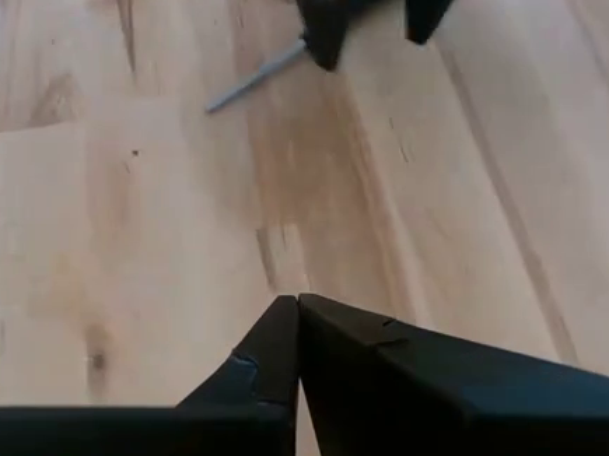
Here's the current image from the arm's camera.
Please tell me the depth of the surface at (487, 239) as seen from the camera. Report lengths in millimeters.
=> 195 millimeters
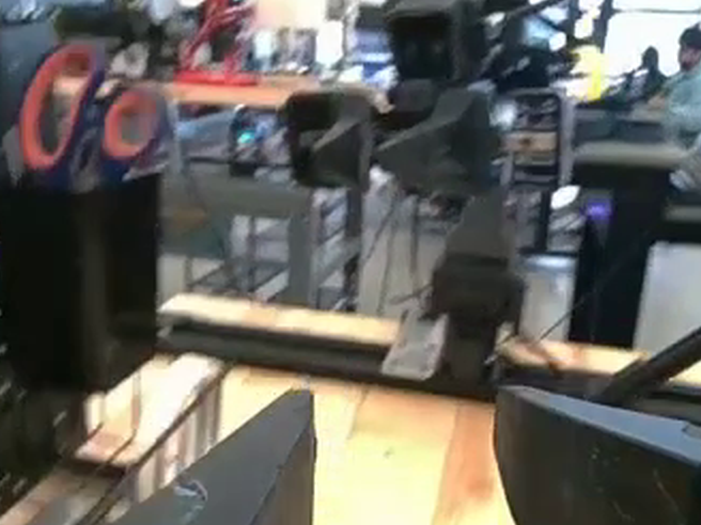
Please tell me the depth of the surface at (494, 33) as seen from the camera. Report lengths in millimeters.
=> 460 millimeters
